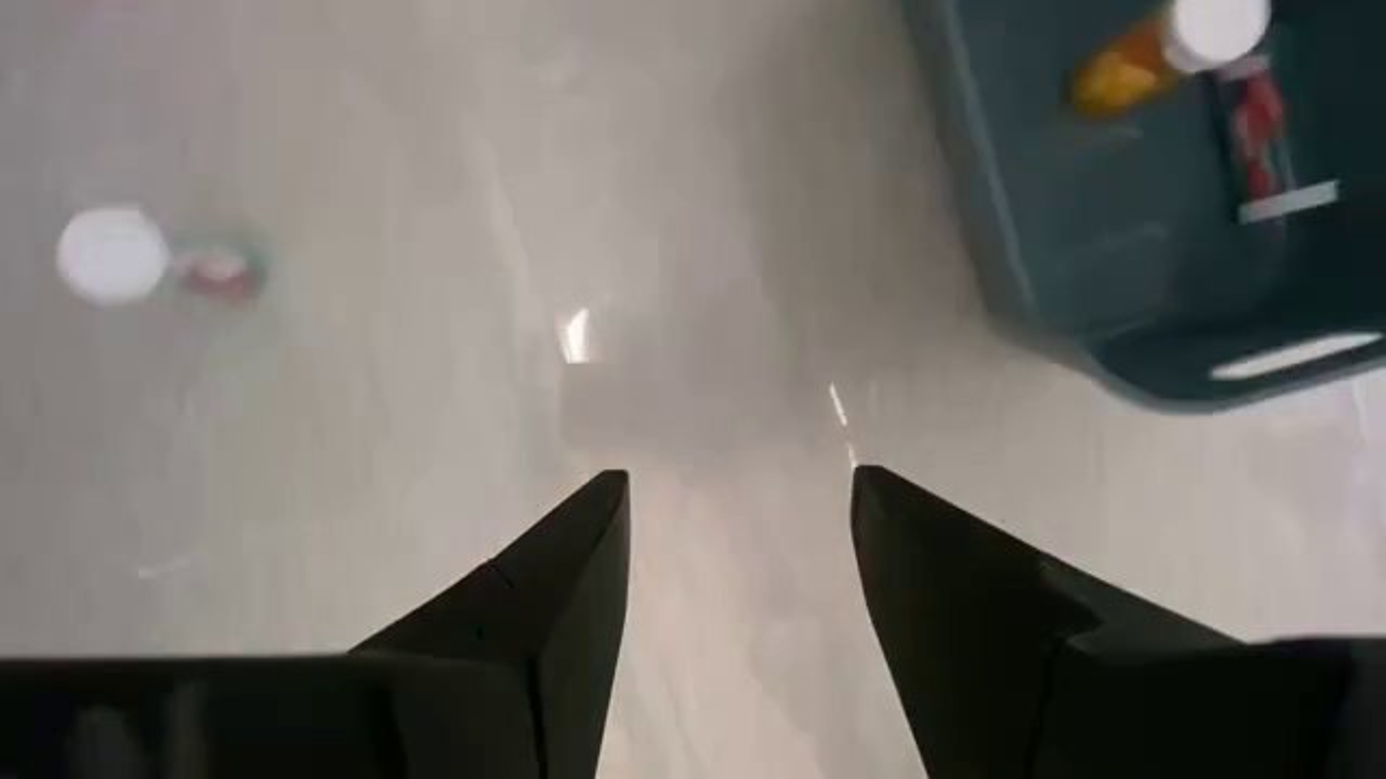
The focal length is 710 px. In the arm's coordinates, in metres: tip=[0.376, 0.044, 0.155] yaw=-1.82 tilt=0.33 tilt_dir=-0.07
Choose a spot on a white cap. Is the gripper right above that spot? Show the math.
White cap: at (113, 249)
Spot straight below the gripper: (742, 422)
Error right in the image ≈ -0.182 m
Error up in the image ≈ 0.056 m
Image right, in the arm's axes = (cos(yaw), sin(yaw)) = (cos(-1.82), sin(-1.82)) = (-0.247, -0.969)
Image up, in the arm's axes = (-sin(yaw), cos(yaw)) = (0.969, -0.247)
Move = error right × image right + error up × image up = -0.182 × (-0.247, -0.969) + 0.056 × (0.969, -0.247) = (0.099, 0.163) m
Goal = tip + move = (0.376, 0.044) + (0.099, 0.163) = (0.475, 0.207) m
Distance to move = √(0.099² + 0.163²) = 0.191 m
Lined up (within 0.02 m)? 0.191 ≥ 0.02, so no
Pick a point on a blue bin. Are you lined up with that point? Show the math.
Blue bin: at (1153, 291)
Spot straight below the gripper: (742, 422)
Error right in the image ≈ 0.152 m
Error up in the image ≈ 0.049 m
Image right, in the arm's axes = (cos(yaw), sin(yaw)) = (cos(-1.82), sin(-1.82)) = (-0.247, -0.969)
Image up, in the arm's axes = (-sin(yaw), cos(yaw)) = (0.969, -0.247)
Move = error right × image right + error up × image up = 0.152 × (-0.247, -0.969) + 0.049 × (0.969, -0.247) = (0.010, -0.159) m
Goal = tip + move = (0.376, 0.044) + (0.010, -0.159) = (0.386, -0.115) m
Distance to move = √(0.010² + (-0.159)²) = 0.159 m
Lined up (within 0.02 m)? 0.159 ≥ 0.02, so no
